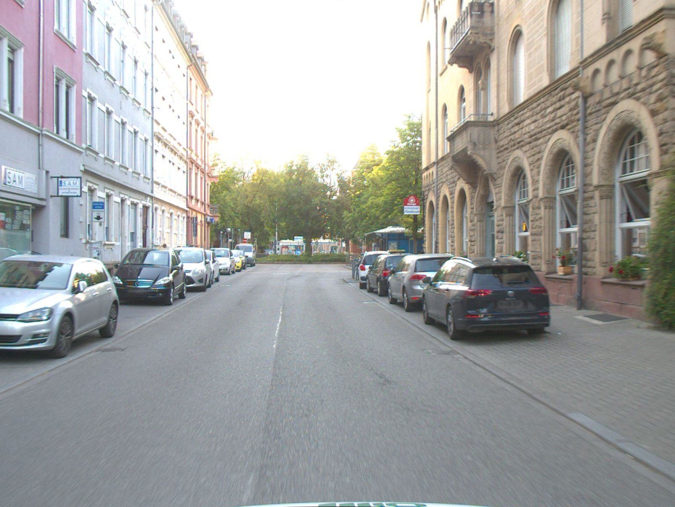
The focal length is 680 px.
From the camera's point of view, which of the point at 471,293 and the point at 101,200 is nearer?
the point at 471,293

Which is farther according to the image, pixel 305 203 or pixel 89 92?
pixel 305 203

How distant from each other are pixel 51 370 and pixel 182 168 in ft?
141

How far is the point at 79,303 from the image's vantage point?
1074cm

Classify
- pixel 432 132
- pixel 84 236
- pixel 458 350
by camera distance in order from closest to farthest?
pixel 458 350
pixel 84 236
pixel 432 132

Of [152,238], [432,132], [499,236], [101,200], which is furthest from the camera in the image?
[152,238]

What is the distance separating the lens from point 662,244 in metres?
11.8

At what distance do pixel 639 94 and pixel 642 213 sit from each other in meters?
2.82

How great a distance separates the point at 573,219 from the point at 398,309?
17.0ft

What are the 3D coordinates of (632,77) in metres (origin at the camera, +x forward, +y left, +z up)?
(13.49, -5.84, 3.31)

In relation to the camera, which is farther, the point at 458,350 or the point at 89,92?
the point at 89,92

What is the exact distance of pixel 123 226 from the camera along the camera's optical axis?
1329 inches

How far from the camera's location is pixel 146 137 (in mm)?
38114

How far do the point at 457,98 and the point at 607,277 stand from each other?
1457cm

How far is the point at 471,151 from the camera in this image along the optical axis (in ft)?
73.1

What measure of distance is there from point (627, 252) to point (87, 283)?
36.1 ft

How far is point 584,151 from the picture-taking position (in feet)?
50.9

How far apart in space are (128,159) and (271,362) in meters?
26.6

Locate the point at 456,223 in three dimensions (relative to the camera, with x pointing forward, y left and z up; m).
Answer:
(28.06, -4.91, 1.17)

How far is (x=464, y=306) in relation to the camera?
12.0m

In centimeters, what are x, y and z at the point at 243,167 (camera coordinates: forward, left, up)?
(7890, 1094, 947)

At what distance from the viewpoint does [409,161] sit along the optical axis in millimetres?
48774

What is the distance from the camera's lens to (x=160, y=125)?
41766 mm
